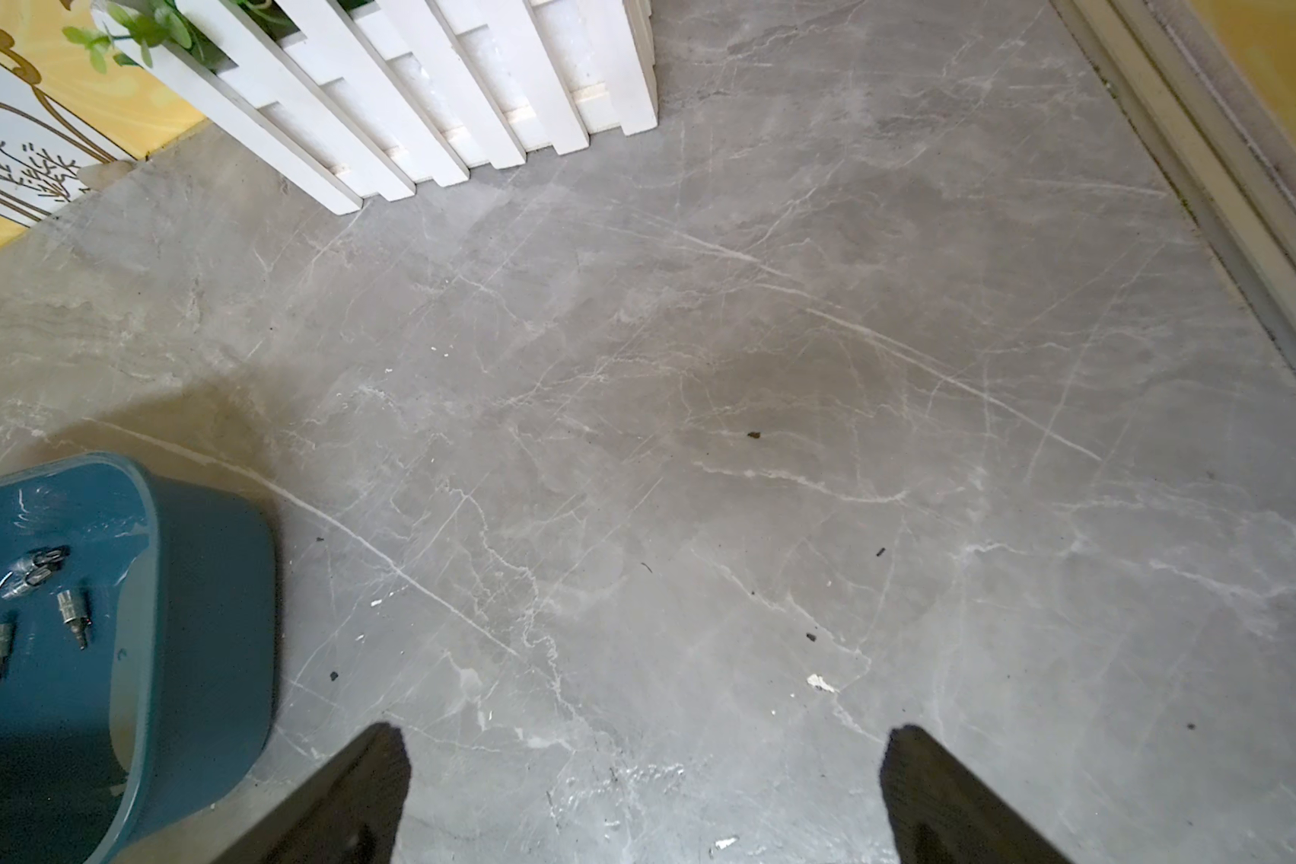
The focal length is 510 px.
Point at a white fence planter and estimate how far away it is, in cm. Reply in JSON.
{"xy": [403, 93], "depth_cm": 24.2}
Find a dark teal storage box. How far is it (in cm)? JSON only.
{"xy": [43, 769], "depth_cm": 29.0}
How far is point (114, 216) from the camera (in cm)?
37.6
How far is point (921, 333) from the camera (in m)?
0.215
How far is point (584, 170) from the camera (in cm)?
27.5
